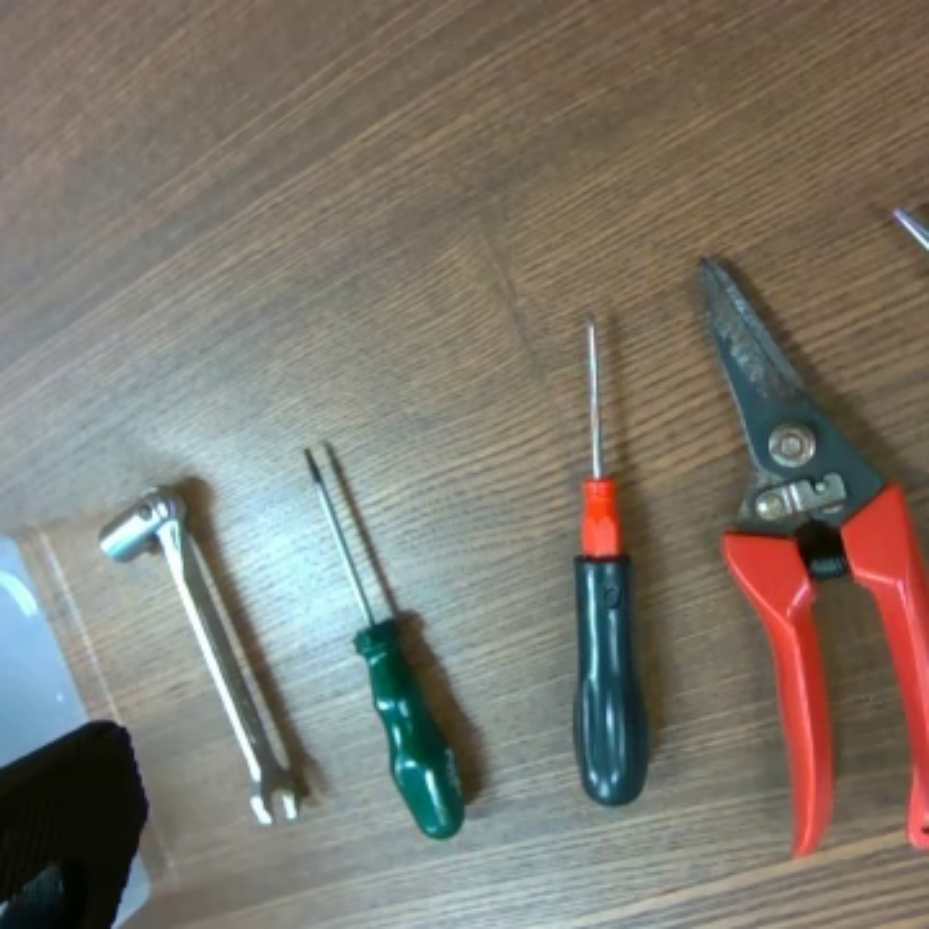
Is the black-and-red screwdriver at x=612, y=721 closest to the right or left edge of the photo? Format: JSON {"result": "right"}
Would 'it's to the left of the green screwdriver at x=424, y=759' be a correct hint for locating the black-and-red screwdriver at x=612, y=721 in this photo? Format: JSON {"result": "no"}
